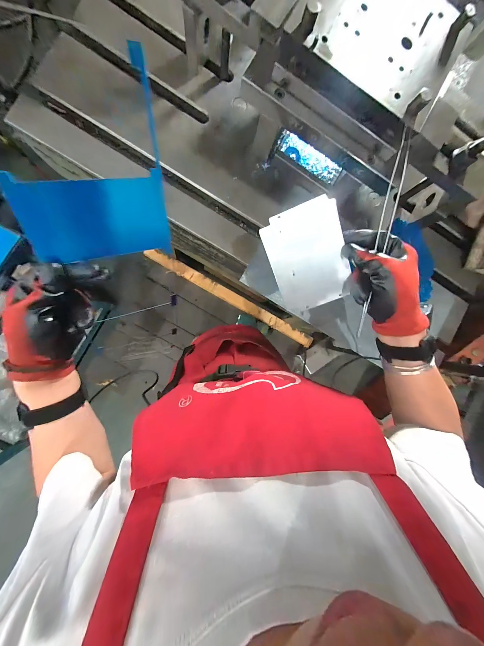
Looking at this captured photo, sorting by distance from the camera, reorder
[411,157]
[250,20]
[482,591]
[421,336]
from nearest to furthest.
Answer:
[482,591] → [421,336] → [250,20] → [411,157]

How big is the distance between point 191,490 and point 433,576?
17.4cm

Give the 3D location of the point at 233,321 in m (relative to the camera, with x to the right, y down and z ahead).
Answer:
(-0.050, -0.009, 1.303)

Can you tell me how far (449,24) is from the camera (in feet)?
1.101

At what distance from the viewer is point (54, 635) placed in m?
0.125

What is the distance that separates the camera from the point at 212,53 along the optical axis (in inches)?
18.94

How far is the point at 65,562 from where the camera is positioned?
0.164 metres

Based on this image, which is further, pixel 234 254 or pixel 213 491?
pixel 234 254

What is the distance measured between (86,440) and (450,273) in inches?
34.00

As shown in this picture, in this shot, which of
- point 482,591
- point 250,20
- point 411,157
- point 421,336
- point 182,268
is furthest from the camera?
point 182,268

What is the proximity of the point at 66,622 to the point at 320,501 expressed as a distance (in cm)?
16.9

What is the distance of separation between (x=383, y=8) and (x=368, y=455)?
58.6 centimetres

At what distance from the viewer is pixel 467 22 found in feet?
1.084

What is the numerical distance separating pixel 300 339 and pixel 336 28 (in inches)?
43.46

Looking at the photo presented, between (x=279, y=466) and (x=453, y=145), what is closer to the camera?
(x=279, y=466)

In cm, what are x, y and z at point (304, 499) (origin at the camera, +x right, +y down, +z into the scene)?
(4.8, 13.6, 17.6)

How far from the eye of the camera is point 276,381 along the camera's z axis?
0.254m

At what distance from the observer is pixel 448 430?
0.312 meters

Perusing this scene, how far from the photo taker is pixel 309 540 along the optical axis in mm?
159

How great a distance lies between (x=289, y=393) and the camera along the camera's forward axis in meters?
0.242

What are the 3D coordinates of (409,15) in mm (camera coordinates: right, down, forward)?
(242, -443, 328)

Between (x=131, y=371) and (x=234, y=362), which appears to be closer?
(x=234, y=362)

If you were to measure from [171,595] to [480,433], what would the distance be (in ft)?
4.138
